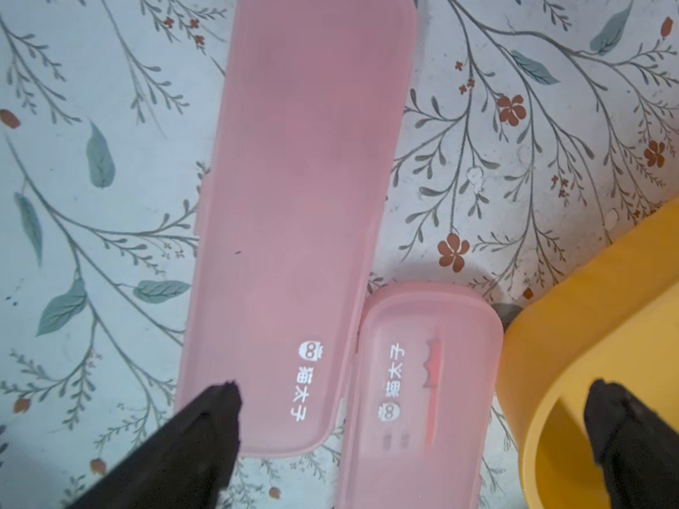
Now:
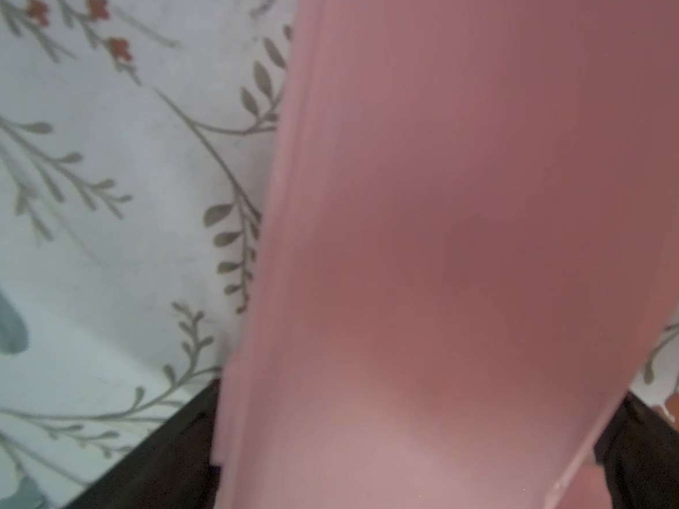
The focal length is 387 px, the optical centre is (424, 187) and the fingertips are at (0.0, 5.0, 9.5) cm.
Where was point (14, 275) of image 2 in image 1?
[118, 140]
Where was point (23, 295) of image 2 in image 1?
[119, 152]
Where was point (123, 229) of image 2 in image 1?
[181, 119]
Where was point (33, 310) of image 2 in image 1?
[121, 161]
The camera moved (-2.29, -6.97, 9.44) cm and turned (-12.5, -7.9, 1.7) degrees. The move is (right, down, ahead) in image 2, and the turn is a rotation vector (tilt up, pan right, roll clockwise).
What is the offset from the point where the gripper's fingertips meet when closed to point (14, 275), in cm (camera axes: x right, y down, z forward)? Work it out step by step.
In image 1: (118, 140)
Lens distortion: small
With the camera's turn undone = (118, 140) rotated by (12.5, 7.9, -1.7) degrees = (183, 67)
Disparity in y = 67 - 275 = -208 px
Pixels from centre = 67 - 187 = -120 px
Depth = (focal length · move down - pixels from centre · move ahead) / disparity = (387 · (-6.97) - (-120) · 9.44) / (-208) = (-2697.39 - (-1132.8)) / (-208) = -1564.59 / (-208) = 7.5 cm
Right of the camera = (x - centre x) · depth / focal length = (14 - 424) · 7.5 / 387 = -7.9 cm
Down from the camera = (y - centre y) · depth / focal length = (275 - 187) · 7.5 / 387 = 1.7 cm
From the fingertips = (right, down, depth) - fingertips = (-7.9, 1.7, 7.5) - (0.0, 5.0, 9.5) = (-7.9, -3.3, -2.0) cm
If I closed now, would that point be between the fingertips? no
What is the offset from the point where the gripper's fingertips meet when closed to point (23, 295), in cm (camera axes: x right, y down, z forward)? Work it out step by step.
In image 1: (119, 152)
Lens distortion: small
With the camera's turn undone = (119, 152) rotated by (12.5, 7.9, -1.7) degrees = (186, 79)
Disparity in y = 79 - 295 = -216 px
Pixels from centre = 79 - 187 = -108 px
Depth = (focal length · move down - pixels from centre · move ahead) / disparity = (387 · (-6.97) - (-108) · 9.44) / (-216) = (-2697.39 - (-1019.52)) / (-216) = -1677.87 / (-216) = 7.8 cm
Right of the camera = (x - centre x) · depth / focal length = (23 - 424) · 7.8 / 387 = -8.1 cm
Down from the camera = (y - centre y) · depth / focal length = (295 - 187) · 7.8 / 387 = 2.2 cm
From the fingertips = (right, down, depth) - fingertips = (-8.1, 2.2, 7.8) - (0.0, 5.0, 9.5) = (-8.1, -2.8, -1.7) cm
If I closed now, would that point be between the fingertips? no
